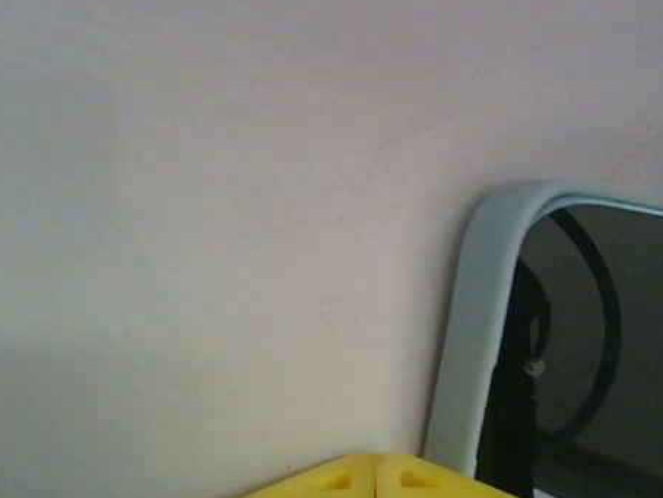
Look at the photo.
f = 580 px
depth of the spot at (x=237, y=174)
2.9 inches
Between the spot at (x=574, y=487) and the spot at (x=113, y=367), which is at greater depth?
The spot at (x=574, y=487)
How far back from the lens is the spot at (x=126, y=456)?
2.7 inches
